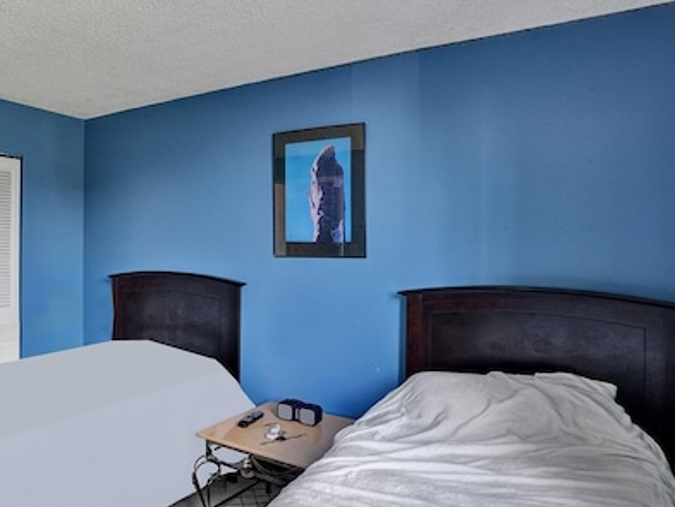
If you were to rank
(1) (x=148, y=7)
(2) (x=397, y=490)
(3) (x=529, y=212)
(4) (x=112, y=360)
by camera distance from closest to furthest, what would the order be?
(2) (x=397, y=490), (1) (x=148, y=7), (3) (x=529, y=212), (4) (x=112, y=360)

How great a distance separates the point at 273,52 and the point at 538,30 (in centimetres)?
124

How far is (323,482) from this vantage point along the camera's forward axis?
1.60 m

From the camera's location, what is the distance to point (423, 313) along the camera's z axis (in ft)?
8.34

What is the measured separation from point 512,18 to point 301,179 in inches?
50.0

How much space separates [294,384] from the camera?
2.93 m

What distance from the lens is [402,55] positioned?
8.73 feet

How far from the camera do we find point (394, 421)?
6.58 ft

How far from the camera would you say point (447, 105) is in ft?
8.46

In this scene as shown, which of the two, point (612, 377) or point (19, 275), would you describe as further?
point (19, 275)

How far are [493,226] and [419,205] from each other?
14.4 inches

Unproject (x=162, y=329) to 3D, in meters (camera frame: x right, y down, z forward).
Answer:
(-1.24, 0.53, 3.31)

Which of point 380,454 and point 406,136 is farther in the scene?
point 406,136

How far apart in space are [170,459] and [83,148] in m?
2.61

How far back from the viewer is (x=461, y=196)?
2.55m

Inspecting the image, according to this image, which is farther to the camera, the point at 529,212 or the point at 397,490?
the point at 529,212

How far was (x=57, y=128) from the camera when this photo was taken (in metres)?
3.51

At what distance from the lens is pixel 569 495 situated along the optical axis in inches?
59.9

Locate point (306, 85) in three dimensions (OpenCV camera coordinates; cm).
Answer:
(-20, -98, 289)

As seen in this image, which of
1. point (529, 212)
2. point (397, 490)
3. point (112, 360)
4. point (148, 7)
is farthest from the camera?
point (112, 360)

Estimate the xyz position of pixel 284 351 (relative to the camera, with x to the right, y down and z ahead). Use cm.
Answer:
(-34, 59, 296)

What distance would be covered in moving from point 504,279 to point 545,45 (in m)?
1.07

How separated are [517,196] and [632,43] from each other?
0.74 meters
